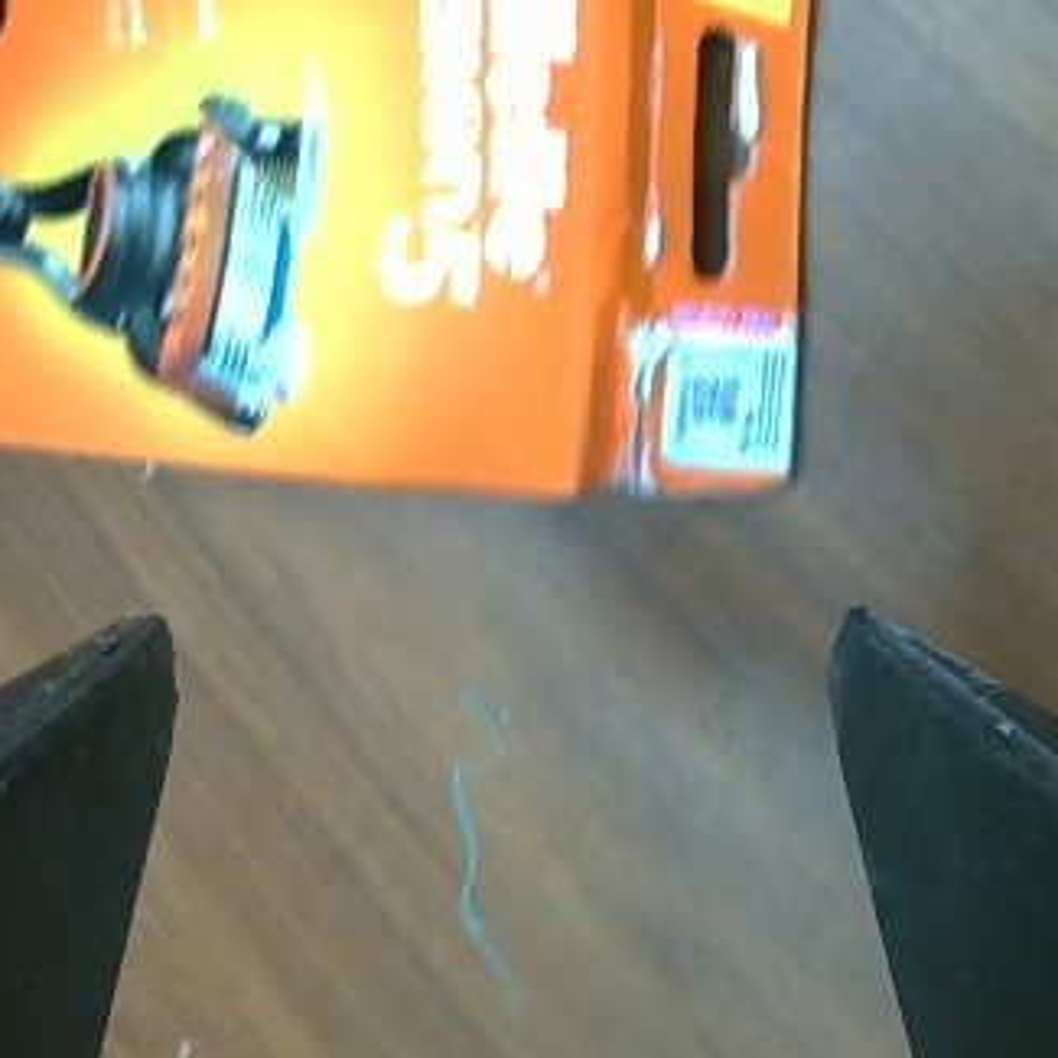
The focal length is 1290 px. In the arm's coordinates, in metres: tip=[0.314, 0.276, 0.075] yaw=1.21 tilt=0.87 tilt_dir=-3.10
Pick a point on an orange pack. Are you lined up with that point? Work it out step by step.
Orange pack: pixel (271, 151)
Where the gripper would land if it went straight down: (669, 567)
Gap right in the image ≈ -0.058 m
Gap up in the image ≈ 0.067 m
Image right, in the arm's axes = (cos(yaw), sin(yaw)) = (cos(1.21), sin(1.21)) = (0.353, 0.936)
Image up, in the arm's axes = (-sin(yaw), cos(yaw)) = (-0.936, 0.353)
Move = gap right × image right + gap up × image up = -0.058 × (0.353, 0.936) + 0.067 × (-0.936, 0.353) = (-0.083, -0.031) m
Target = tip + move = (0.314, 0.276) + (-0.083, -0.031) = (0.231, 0.245) m
Distance to move = √((-0.083)² + (-0.031)²) = 0.089 m
Lined up (within 0.02 m)? 0.089 ≥ 0.02, so no
